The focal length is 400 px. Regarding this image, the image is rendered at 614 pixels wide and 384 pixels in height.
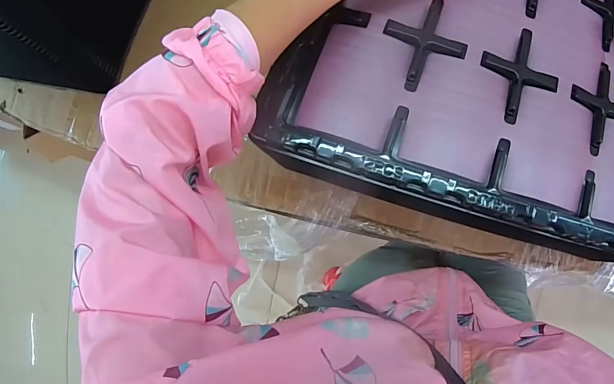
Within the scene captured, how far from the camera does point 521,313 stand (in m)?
0.504

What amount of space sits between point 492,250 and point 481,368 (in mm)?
148

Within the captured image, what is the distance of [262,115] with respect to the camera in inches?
11.35

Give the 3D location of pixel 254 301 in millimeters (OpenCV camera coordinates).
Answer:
(-168, 323, 1152)

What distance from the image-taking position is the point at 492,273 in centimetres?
52.6

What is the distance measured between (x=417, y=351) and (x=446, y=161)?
145 millimetres

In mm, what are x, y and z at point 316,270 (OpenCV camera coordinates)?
(23, 226, 1141)

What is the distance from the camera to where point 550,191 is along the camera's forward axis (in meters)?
0.259

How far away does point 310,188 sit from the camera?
0.409 metres

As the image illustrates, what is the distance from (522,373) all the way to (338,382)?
140 mm

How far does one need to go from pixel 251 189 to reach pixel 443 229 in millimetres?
206

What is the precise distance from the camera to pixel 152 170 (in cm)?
21.7

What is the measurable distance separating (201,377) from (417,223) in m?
0.280

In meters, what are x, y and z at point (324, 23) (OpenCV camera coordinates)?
(0.009, -0.130, 0.291)

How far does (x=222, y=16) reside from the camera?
236 millimetres

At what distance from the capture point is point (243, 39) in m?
0.231

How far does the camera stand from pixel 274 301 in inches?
45.65
